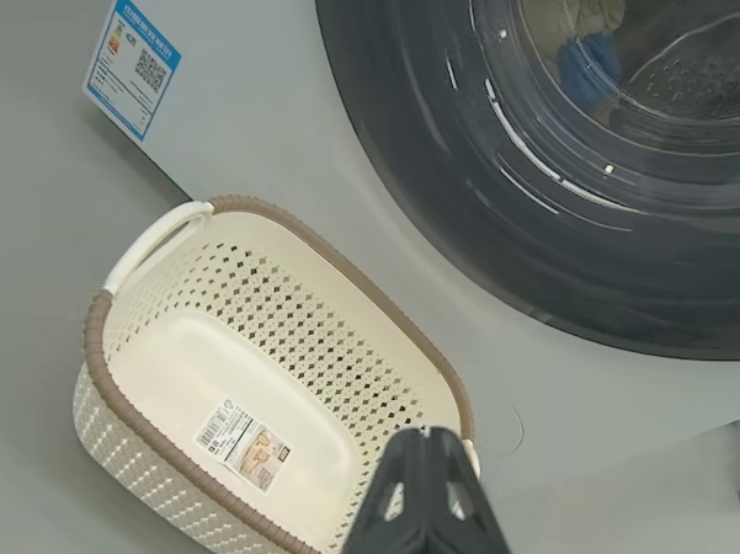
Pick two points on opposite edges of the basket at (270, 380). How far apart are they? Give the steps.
Actual size ≈ 24.7 cm
Edge pixels: (153, 510), (364, 278)
Size in pixels = sqrt((364 - 153)^2 + (510 - 278)^2) = 314 px
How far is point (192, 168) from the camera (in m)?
0.559
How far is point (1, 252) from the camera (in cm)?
48.0
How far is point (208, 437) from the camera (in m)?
0.520
